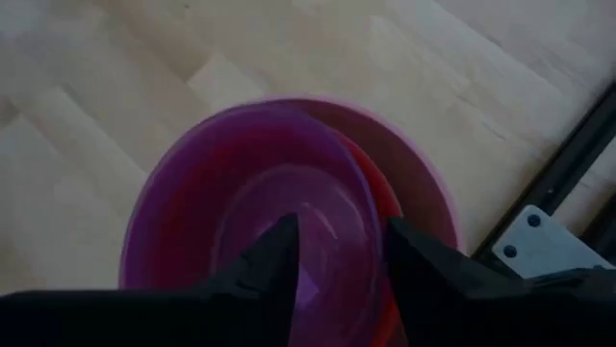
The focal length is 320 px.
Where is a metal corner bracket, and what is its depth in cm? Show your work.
Pixel: (529, 236)
Edge pixels: (539, 276), (572, 233)
Apparent size = sqrt((572 - 539)^2 + (276 - 233)^2) = 54 px
Physical size ≈ 4.2 cm
Distance from the camera = focal length * physical size / apparent size = 320 * 4.2 / 54 = 24.9 cm
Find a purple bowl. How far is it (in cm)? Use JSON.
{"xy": [242, 203], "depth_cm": 13.6}
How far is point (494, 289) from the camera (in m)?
0.06
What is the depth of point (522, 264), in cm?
23.4
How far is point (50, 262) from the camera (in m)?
0.28
